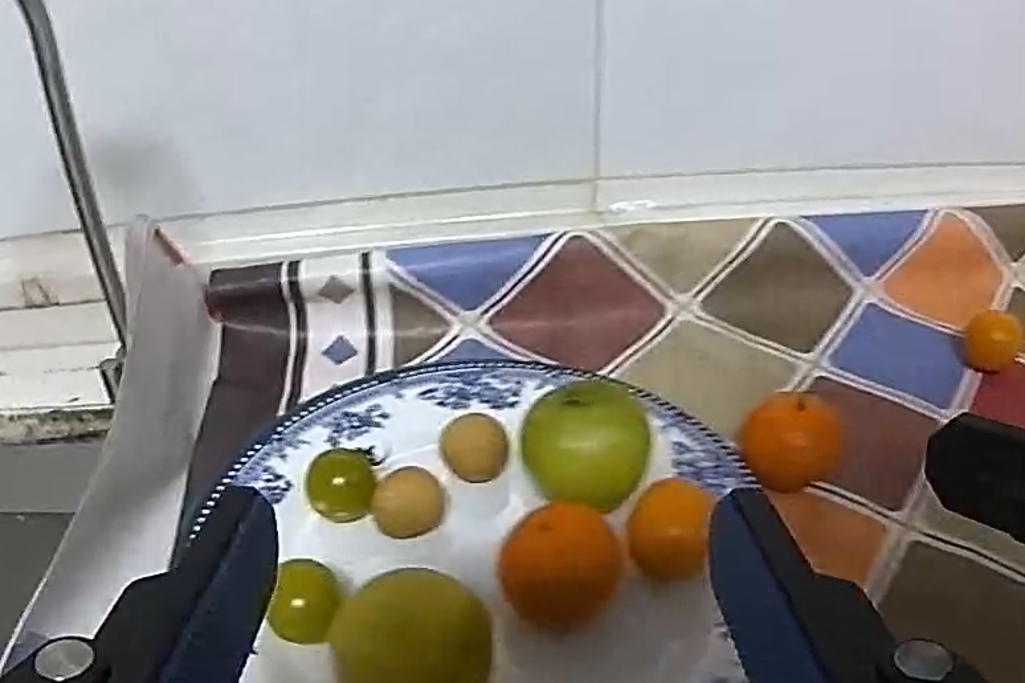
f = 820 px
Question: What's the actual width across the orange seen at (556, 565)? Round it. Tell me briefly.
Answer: Width-wise, the orange seen at (556, 565) comes in at 4 cm.

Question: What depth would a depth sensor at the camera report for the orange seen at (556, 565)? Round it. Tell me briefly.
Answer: Relative to the camera, the orange seen at (556, 565) sits at a depth of 25 cm.

